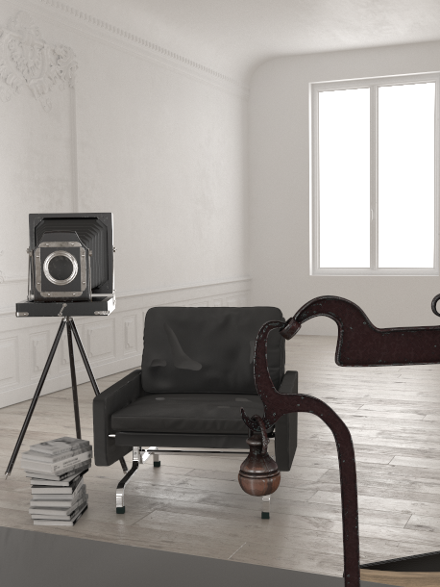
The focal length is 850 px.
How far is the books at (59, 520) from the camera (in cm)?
420.3
